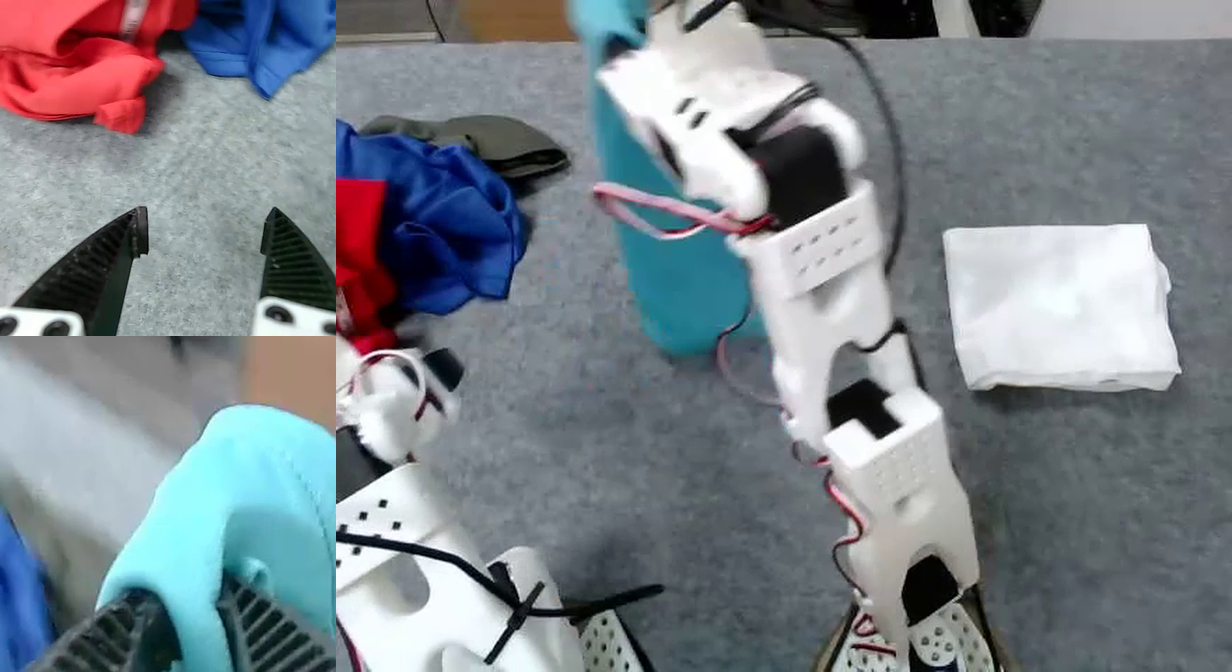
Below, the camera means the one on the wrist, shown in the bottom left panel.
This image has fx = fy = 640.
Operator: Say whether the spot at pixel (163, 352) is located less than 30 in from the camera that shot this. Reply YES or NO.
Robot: NO
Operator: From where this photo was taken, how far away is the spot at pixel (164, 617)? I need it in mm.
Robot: 121
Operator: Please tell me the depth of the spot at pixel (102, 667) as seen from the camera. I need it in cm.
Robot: 10.2
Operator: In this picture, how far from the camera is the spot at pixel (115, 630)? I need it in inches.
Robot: 4.4
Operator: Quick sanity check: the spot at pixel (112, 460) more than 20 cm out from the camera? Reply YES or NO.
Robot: YES
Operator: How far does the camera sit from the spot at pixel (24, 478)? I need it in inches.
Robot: 19.3
